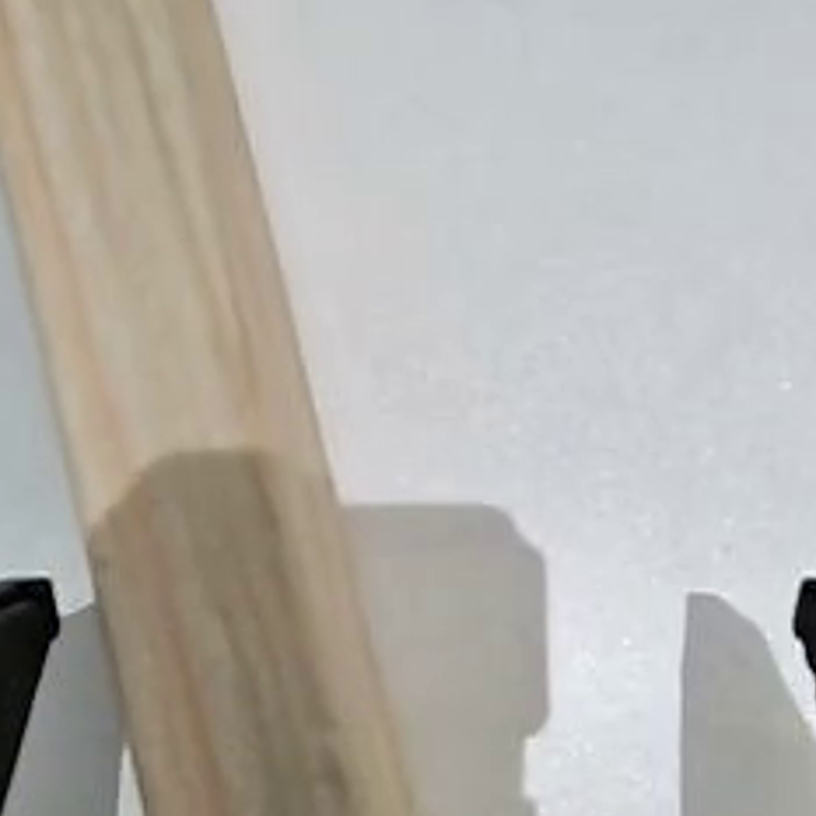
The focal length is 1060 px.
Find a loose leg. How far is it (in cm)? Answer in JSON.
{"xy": [152, 334], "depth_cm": 9.8}
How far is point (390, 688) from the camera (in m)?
0.12
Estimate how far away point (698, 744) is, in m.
0.12
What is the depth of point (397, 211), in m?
0.13
